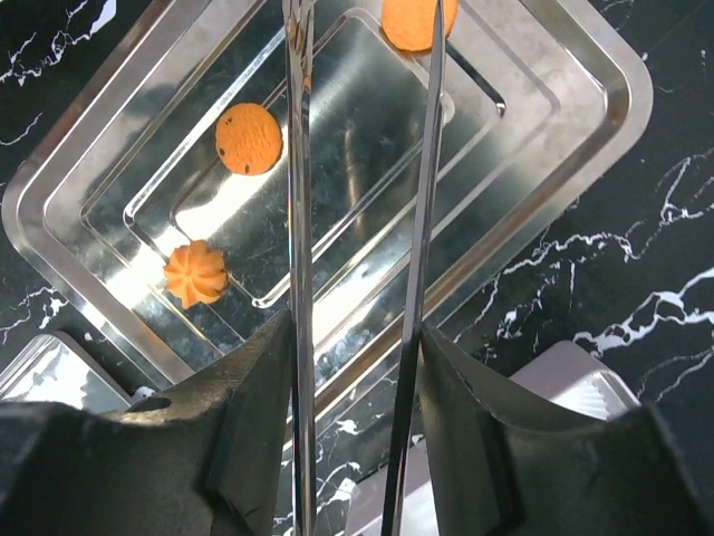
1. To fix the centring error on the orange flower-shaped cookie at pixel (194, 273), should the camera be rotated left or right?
Left.
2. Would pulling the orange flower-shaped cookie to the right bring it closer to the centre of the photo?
Yes.
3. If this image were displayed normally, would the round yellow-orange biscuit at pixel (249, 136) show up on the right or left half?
Left.
